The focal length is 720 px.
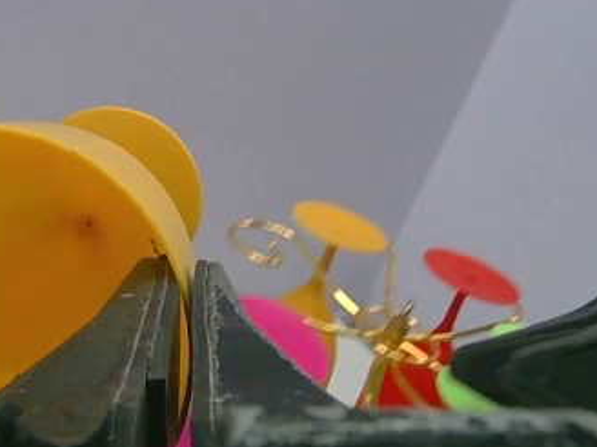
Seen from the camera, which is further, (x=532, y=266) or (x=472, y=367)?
(x=532, y=266)

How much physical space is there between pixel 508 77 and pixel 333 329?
2.226 feet

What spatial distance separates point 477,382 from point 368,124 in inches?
29.59

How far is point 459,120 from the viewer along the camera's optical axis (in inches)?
43.46

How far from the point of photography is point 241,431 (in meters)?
0.033

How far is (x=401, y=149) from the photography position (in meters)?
1.074

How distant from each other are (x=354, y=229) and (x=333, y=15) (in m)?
0.392

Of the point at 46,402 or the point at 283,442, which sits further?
the point at 46,402

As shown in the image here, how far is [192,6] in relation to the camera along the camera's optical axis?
2.425ft

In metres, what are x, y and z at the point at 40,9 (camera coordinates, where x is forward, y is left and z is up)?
(0.647, 0.244, 0.203)

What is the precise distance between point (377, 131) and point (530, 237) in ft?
0.831

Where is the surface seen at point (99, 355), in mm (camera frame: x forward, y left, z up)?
(89, 25, -17)

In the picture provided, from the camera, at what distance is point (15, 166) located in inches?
5.55

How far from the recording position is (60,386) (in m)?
0.078

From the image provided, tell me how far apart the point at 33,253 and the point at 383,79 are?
2.806 ft

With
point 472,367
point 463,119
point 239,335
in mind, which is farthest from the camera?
point 463,119

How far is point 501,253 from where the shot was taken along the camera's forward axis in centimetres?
105.2

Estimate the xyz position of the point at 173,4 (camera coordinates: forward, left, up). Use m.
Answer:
(0.725, 0.130, 0.229)

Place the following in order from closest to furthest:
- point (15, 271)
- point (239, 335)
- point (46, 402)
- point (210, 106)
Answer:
point (46, 402) < point (239, 335) < point (15, 271) < point (210, 106)

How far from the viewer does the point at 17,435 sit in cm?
3.9

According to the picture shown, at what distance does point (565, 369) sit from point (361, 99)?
0.750 m

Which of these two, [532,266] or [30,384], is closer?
[30,384]

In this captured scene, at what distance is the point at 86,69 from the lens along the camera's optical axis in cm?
70.9
